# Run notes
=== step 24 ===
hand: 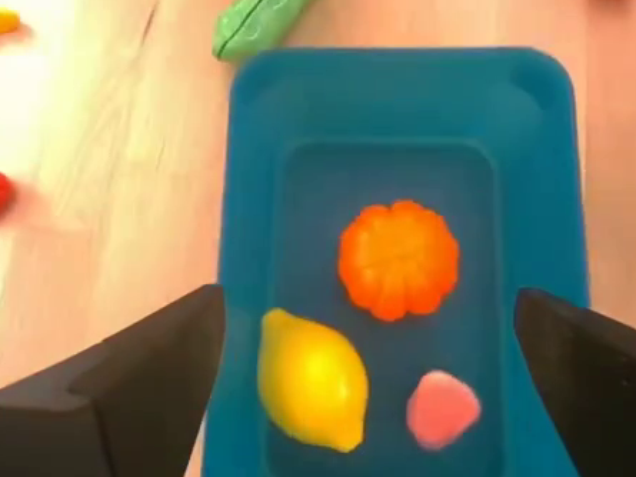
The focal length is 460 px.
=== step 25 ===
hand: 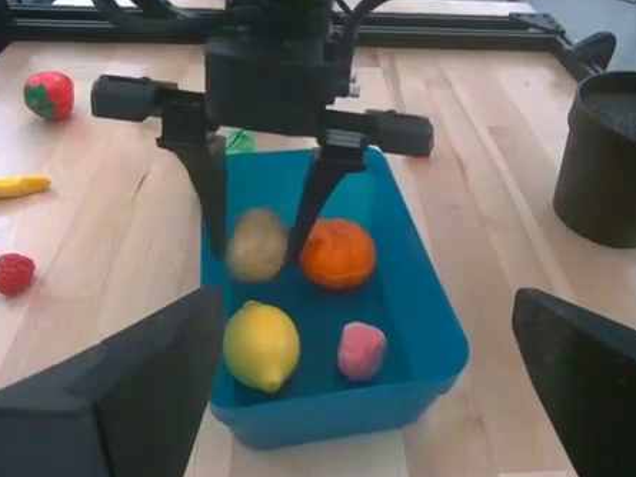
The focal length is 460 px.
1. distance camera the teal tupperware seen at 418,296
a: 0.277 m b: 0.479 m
a
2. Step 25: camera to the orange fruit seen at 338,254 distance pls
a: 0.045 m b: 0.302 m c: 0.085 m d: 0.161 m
b
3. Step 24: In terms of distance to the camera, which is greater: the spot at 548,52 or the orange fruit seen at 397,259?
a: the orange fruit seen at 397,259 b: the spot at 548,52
b
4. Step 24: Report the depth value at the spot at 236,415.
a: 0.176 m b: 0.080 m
a
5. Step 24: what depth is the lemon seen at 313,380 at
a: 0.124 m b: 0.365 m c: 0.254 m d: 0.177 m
d
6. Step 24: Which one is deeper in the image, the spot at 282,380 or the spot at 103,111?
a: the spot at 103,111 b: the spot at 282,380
a
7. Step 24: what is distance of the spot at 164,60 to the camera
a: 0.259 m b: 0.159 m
a
